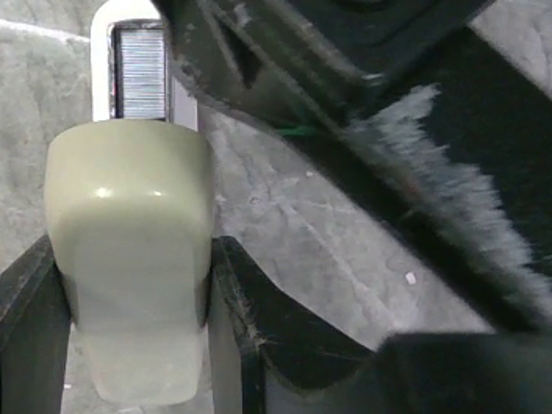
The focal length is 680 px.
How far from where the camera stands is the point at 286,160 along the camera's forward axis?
0.210 m

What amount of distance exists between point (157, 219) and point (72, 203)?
0.014 meters

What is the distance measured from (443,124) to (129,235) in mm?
55

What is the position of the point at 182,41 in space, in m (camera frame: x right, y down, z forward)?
(-0.020, -0.034, 0.137)

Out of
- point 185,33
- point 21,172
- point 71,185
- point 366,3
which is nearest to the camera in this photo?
point 366,3

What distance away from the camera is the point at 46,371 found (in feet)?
0.368

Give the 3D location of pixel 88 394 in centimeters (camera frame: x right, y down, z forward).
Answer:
(-6.0, 6.0, 21.4)

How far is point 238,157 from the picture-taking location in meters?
0.207

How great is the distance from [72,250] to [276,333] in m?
0.040

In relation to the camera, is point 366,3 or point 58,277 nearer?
point 366,3

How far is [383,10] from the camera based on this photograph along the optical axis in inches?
2.88

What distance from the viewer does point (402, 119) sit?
0.075 metres

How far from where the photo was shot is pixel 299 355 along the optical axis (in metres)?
0.082

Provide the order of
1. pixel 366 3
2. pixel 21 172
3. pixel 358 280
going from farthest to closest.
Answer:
pixel 358 280 > pixel 21 172 > pixel 366 3

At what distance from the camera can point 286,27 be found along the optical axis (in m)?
0.071

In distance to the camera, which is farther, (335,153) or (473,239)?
(335,153)

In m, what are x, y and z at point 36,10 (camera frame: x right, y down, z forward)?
(-0.069, -0.057, 0.185)

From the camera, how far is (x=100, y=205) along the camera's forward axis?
103 millimetres

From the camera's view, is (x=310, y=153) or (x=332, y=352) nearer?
(x=332, y=352)

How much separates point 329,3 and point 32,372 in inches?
2.72

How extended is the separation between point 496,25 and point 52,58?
134 mm

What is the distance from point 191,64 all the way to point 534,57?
0.124m

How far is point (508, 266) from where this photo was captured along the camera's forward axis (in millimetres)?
72
